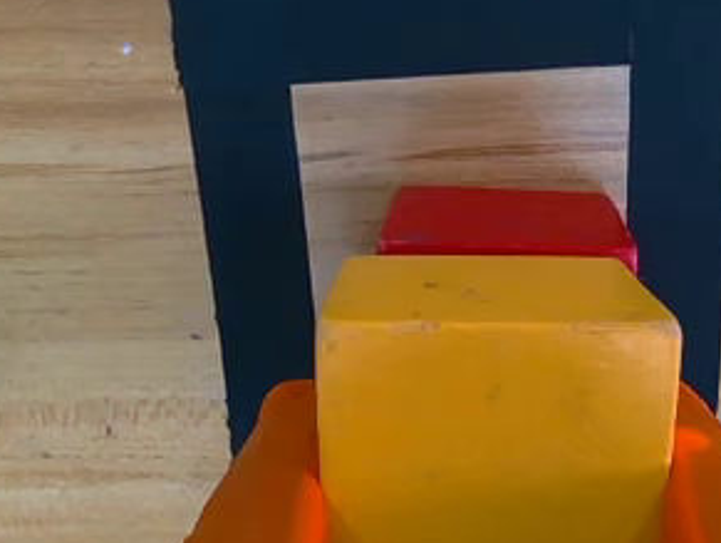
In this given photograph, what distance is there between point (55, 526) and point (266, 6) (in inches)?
4.82

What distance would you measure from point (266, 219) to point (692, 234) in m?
0.08

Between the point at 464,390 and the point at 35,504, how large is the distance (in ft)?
0.47

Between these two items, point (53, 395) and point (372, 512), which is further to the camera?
point (53, 395)

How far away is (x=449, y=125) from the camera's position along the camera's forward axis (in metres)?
0.18

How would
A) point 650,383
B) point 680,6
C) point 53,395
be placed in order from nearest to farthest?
1. point 650,383
2. point 680,6
3. point 53,395

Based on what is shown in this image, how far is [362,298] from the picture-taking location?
11.7 centimetres

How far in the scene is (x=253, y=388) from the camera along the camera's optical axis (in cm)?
20.4

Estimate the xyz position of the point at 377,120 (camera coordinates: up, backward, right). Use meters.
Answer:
(0.028, -0.185, 0.004)

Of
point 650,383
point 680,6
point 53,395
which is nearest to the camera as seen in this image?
point 650,383

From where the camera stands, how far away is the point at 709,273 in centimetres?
18.5

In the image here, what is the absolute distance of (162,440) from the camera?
20.9cm

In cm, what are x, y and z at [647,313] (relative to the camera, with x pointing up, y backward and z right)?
(-0.5, -11.1, 3.4)

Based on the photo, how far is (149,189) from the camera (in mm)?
194

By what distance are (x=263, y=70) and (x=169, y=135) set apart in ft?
0.07

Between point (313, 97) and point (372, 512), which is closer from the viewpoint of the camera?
point (372, 512)

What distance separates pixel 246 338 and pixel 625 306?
4.07 inches

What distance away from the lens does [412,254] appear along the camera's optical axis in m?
0.15

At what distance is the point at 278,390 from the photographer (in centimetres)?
13.8

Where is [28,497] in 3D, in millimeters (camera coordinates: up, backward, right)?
(-50, -217, -73)

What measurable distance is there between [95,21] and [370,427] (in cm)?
11.0

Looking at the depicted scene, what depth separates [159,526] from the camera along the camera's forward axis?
21.6cm

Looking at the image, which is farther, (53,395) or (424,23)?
(53,395)
